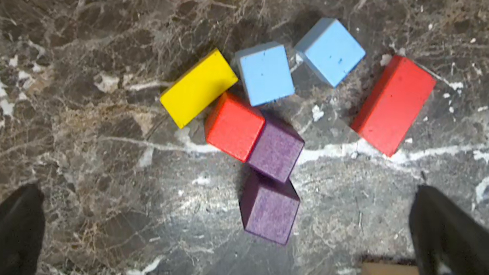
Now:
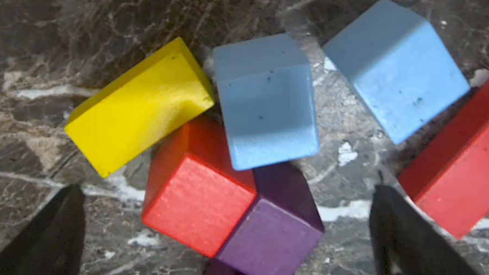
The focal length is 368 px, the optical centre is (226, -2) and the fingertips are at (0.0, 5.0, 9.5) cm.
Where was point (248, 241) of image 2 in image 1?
[263, 151]
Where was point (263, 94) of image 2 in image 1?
[263, 62]
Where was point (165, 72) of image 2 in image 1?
[211, 63]
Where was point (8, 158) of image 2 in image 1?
[123, 128]
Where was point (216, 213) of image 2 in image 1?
[244, 134]
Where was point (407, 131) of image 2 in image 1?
[339, 81]
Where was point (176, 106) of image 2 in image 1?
[218, 82]
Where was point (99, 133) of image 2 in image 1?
[178, 100]
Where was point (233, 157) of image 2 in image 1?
[250, 102]
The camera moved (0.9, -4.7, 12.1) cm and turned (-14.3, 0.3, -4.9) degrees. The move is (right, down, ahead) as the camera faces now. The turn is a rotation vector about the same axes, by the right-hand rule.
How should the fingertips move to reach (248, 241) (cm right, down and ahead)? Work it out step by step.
Match in image 1: (263, 151)
Lens distortion: small
Without the rotation = (263, 151) rotated by (14.3, -0.3, 4.9) degrees = (250, 54)
Parallax in y = 54 − 241 = -187 px
Pixels from centre = 54 − (-2) = 56 px
Depth = (focal length × move down − pixels from centre × move ahead) ÷ parallax = (368 × (-4.7) − 56 × 12.1) ÷ (-187) = (-1729.6 − 677.6) ÷ (-187) = -2407.2 ÷ (-187) = 12.9 cm
Right of the camera ≈ 0.8 cm
Down from the camera ≈ 8.0 cm
From the fingertips = (right, down, depth) − fingertips = (0.8, 8.0, 12.9) − (0.0, 5.0, 9.5) = (0.8, 3.0, 3.4) cm
Would the fingertips close on that exact spot? no
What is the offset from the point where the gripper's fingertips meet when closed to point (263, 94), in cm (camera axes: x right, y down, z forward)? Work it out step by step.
Match in image 1: (263, 62)
Lens distortion: small
Without the rotation = (263, 62) rotated by (14.3, -0.3, 4.9) degrees = (259, -28)
Parallax in y = -28 − 94 = -122 px
Pixels from centre = -28 − (-2) = -26 px
Depth = (focal length × move down − pixels from centre × move ahead) ÷ parallax = (368 × (-4.7) − (-26) × 12.1) ÷ (-122) = (-1729.6 − (-314.6)) ÷ (-122) = -1415 ÷ (-122) = 11.6 cm
Right of the camera ≈ 1.2 cm
Down from the camera ≈ 2.8 cm
From the fingertips = (right, down, depth) − fingertips = (1.2, 2.8, 11.6) − (0.0, 5.0, 9.5) = (1.2, -2.2, 2.1) cm
Would the fingertips close on that exact spot? no
